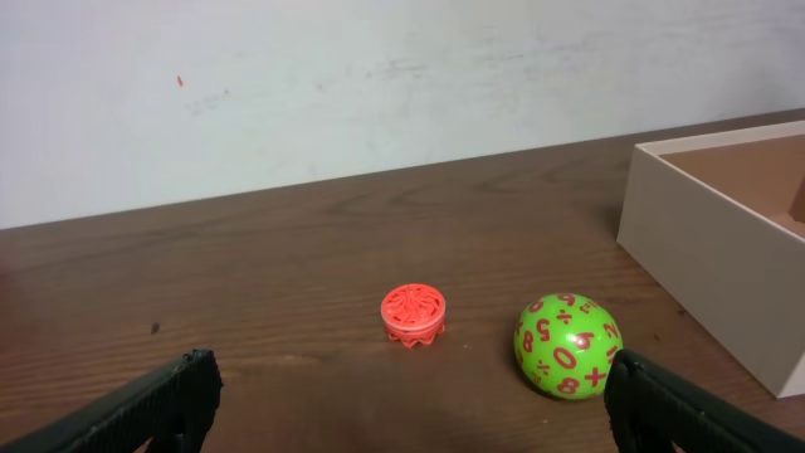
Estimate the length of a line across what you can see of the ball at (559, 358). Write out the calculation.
Physical size: about 6.3 cm
Edge pixels: (544, 392), (586, 297)
Apparent size = sqrt((586 - 544)^2 + (392 - 297)^2) = 104 px
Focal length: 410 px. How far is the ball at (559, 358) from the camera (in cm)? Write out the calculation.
Distance from the camera = focal length * physical size / apparent size = 410 * 6.3 / 104 = 24.8 cm
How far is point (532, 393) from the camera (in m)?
0.273
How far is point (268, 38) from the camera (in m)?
0.502
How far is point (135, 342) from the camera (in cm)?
35.6
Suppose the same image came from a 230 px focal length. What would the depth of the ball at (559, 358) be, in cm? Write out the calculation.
Distance from the camera = focal length * physical size / apparent size = 230 * 6.3 / 104 = 13.9 cm
